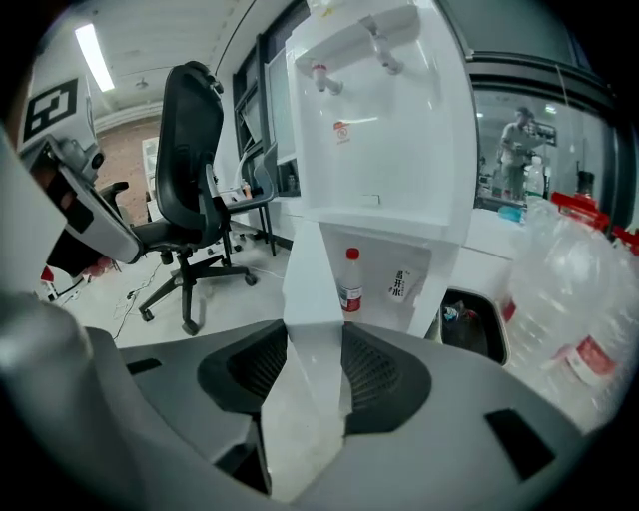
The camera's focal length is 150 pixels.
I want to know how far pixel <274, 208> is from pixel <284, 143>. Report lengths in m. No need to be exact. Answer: ~0.80 meters
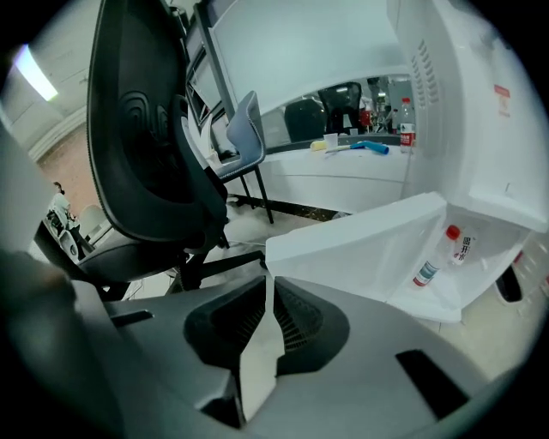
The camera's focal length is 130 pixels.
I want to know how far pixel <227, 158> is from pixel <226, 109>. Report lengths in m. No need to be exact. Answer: ~0.80 meters
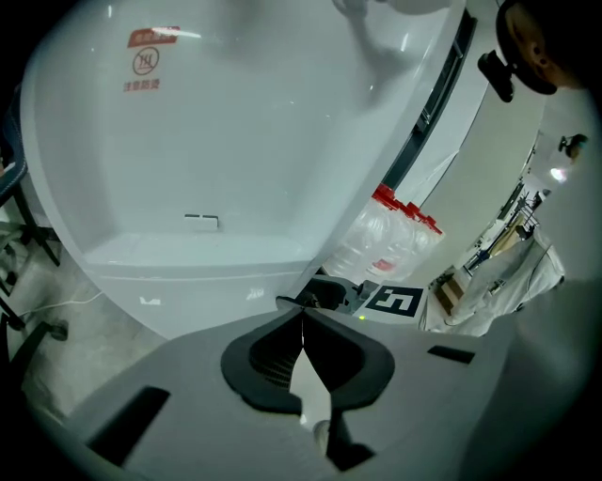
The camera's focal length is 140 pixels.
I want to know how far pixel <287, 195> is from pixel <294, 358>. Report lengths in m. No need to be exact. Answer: ~0.14 meters
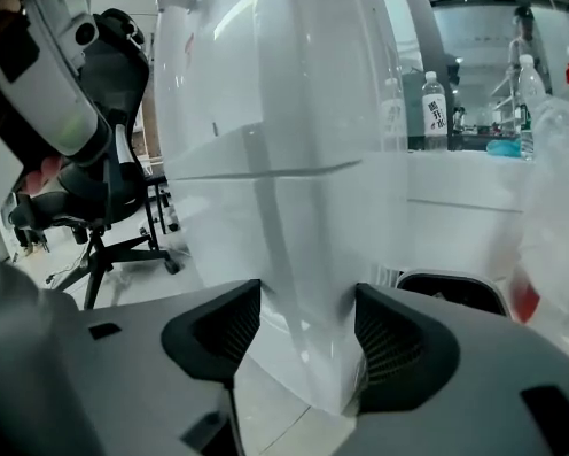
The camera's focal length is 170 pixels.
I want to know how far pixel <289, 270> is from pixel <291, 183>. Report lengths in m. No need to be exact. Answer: ~0.04 meters
